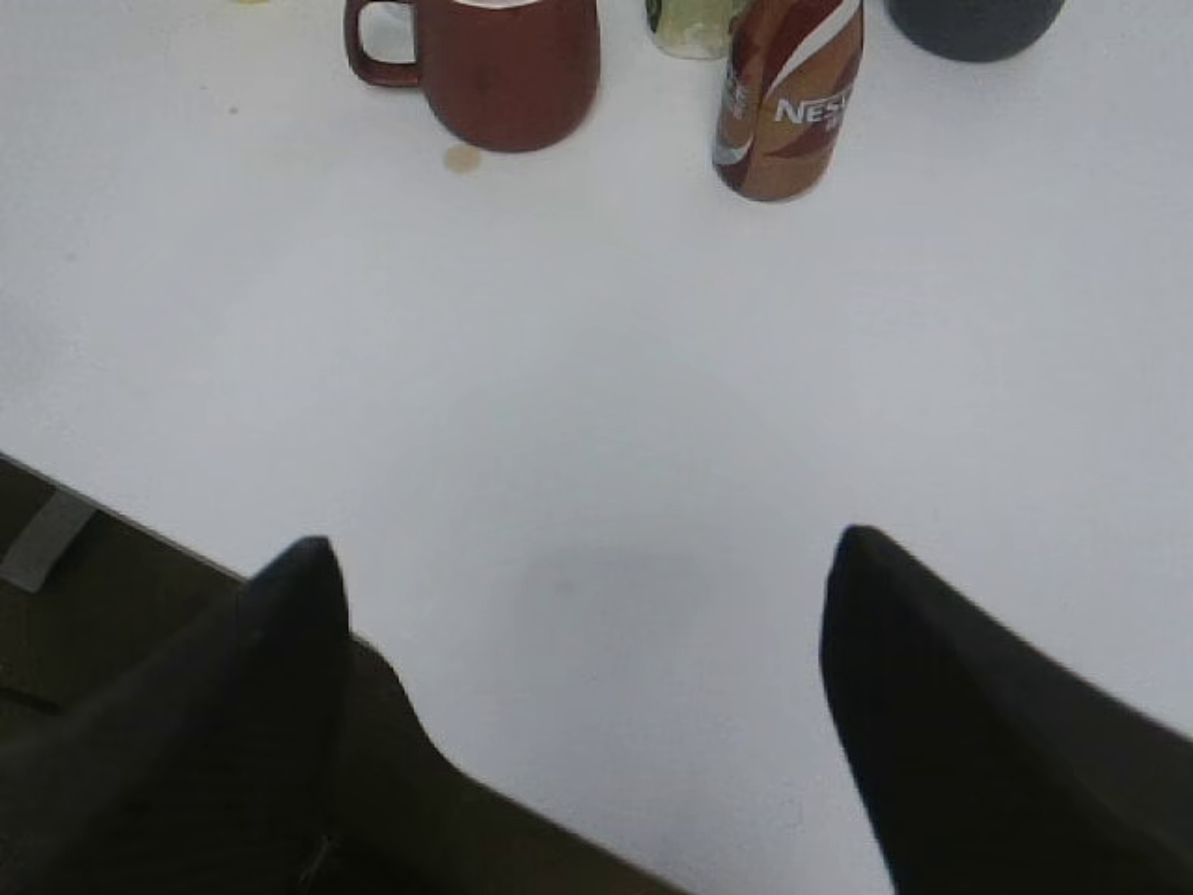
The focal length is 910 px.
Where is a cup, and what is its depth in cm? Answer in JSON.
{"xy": [507, 69], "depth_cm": 40.7}
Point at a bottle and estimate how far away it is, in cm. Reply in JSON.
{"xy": [796, 47], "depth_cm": 36.3}
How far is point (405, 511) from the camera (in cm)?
36.4
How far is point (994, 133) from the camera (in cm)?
46.3
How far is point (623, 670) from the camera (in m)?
0.33
